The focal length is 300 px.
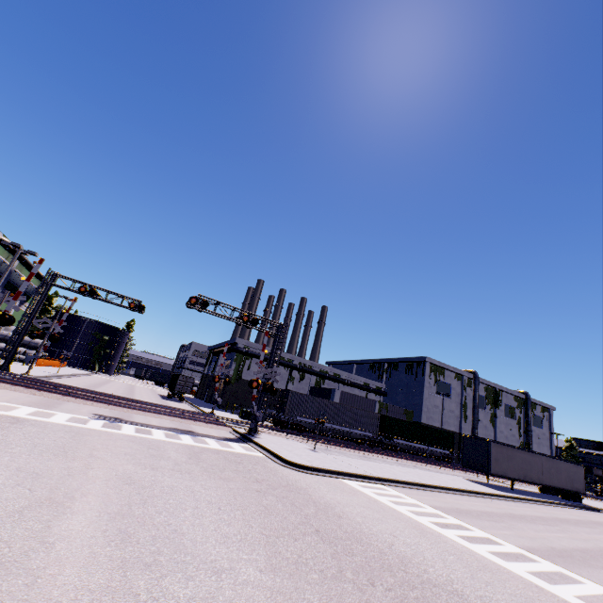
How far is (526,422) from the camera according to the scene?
200 ft

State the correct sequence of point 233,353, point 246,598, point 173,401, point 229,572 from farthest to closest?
point 233,353 > point 173,401 > point 229,572 > point 246,598

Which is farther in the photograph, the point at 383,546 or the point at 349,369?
the point at 349,369

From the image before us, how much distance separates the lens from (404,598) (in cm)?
534

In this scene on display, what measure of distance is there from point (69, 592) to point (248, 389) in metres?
45.0

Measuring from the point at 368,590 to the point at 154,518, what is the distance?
4.29 metres

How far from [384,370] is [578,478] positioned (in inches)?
1251

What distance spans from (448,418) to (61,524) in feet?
192

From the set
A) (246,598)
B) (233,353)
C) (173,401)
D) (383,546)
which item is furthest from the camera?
(233,353)

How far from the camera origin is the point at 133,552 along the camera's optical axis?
15.7 feet

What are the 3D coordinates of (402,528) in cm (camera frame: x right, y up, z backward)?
(314, -703, -936)

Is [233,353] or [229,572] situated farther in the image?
[233,353]

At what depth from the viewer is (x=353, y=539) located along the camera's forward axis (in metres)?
7.51

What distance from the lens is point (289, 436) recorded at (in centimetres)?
2594

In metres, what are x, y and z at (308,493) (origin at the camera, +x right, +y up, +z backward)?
(0.25, -6.86, -10.79)

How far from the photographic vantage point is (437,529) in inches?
400

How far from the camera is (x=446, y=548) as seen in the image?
27.6 feet

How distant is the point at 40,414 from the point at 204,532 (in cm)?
1198

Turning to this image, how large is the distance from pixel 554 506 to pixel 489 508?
46.5 ft

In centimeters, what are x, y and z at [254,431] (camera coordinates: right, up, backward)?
(-355, -994, -2297)

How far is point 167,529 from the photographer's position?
19.0 ft

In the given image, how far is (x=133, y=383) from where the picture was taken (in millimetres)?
64125

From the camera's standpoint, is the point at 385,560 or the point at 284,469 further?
the point at 284,469
